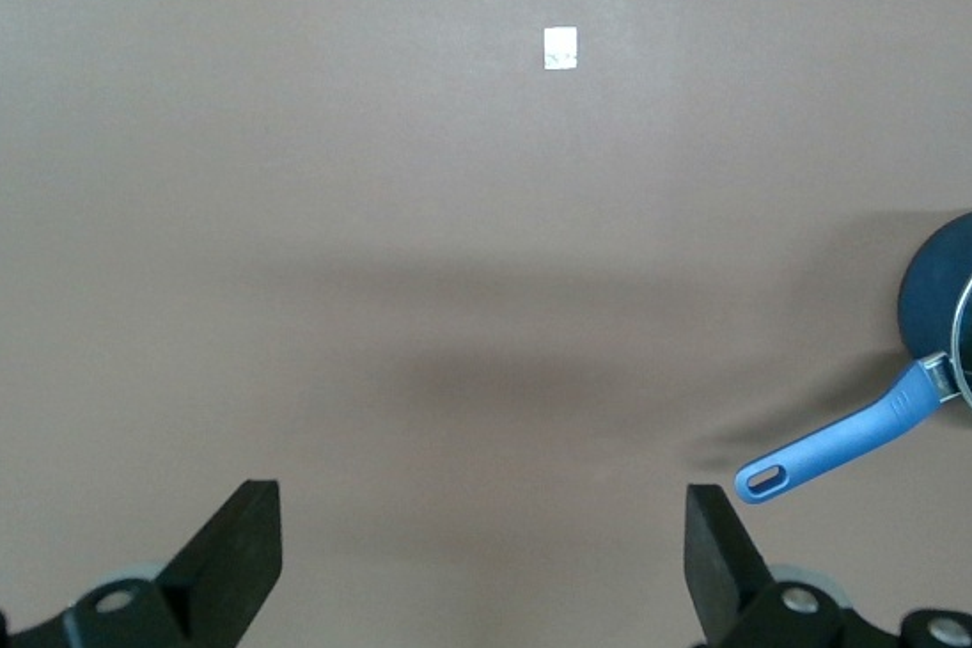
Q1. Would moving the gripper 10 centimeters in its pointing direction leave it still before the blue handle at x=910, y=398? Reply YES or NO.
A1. YES.

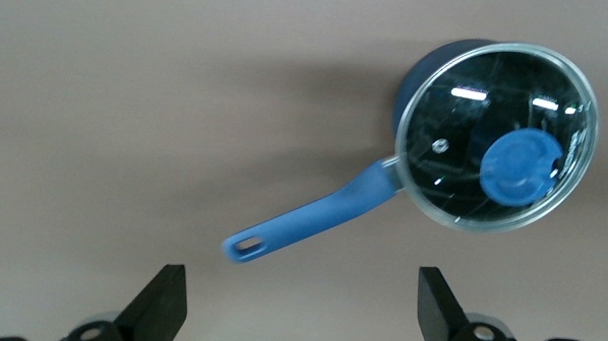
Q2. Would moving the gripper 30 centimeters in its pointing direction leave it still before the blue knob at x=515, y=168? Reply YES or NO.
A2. NO.

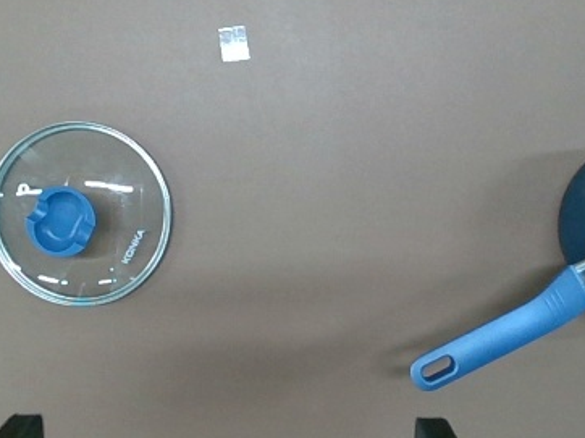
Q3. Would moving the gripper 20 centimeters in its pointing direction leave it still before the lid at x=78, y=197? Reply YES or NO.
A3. YES.

